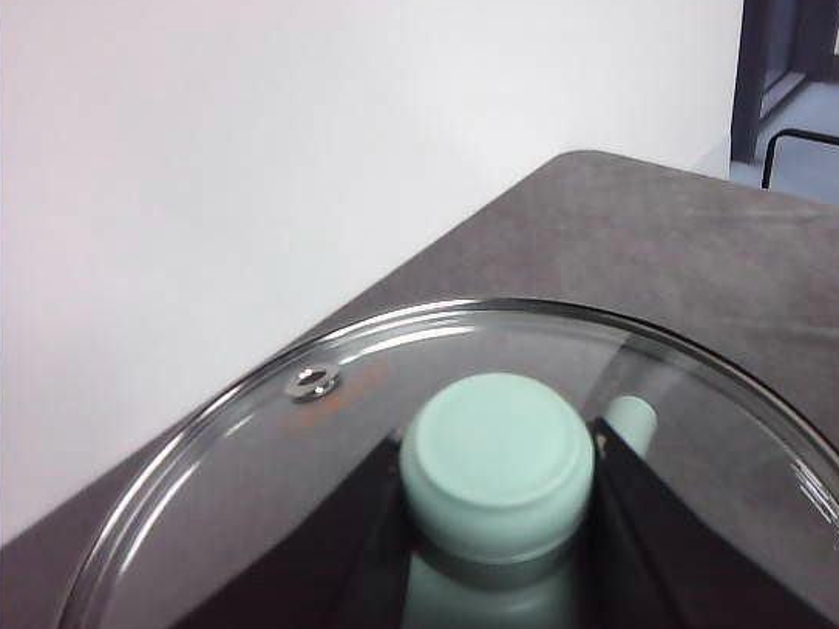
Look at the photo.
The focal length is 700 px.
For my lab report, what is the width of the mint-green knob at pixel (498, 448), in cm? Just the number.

2.8

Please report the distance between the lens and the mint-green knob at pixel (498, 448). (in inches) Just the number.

4.2

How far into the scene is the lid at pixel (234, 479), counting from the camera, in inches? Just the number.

6.1

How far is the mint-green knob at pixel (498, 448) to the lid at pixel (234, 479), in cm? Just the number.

7.8

